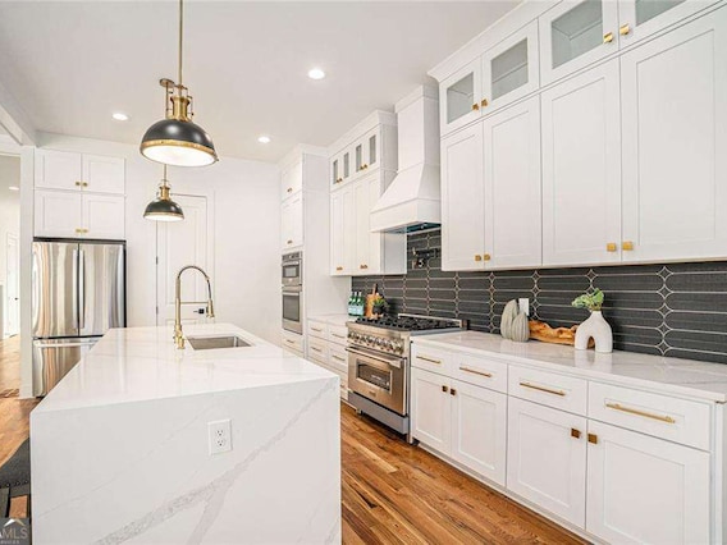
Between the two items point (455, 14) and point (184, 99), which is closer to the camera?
point (184, 99)

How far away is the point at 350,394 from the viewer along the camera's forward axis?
3873 mm

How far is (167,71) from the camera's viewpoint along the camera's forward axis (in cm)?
309

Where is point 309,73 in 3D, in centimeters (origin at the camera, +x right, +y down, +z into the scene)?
(-43, -156, 316)

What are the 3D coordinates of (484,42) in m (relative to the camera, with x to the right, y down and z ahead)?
(0.81, -1.54, 2.72)

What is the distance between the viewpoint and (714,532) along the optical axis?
1499 millimetres

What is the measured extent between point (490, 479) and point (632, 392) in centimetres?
104

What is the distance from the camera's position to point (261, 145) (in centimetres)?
486

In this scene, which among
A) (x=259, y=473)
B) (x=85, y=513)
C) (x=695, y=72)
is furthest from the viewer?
(x=695, y=72)

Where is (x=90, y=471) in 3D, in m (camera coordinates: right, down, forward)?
(-0.85, 0.62, 1.24)

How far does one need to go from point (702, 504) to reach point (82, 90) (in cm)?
477

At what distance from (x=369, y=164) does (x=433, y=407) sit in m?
2.45

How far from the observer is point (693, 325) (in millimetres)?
2058

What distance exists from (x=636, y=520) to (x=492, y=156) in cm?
210

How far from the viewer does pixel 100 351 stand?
2184 mm

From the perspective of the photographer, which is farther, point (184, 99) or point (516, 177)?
point (516, 177)

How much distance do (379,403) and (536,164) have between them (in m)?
2.19

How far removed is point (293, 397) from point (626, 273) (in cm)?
199

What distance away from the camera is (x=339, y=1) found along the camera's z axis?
7.73 ft

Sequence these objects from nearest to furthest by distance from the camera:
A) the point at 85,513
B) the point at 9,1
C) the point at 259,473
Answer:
the point at 85,513
the point at 259,473
the point at 9,1

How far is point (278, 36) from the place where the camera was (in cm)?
267

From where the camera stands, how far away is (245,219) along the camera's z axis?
5463mm

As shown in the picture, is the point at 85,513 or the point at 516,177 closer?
the point at 85,513
